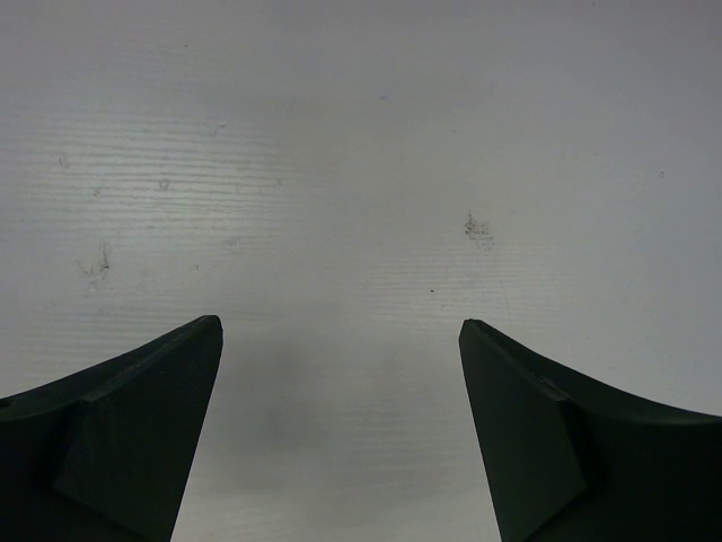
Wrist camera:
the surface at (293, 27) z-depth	22.6 centimetres
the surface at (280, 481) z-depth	22.2 centimetres
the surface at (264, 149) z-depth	22.2 centimetres
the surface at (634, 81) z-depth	27.7 centimetres
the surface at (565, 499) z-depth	7.5 centimetres
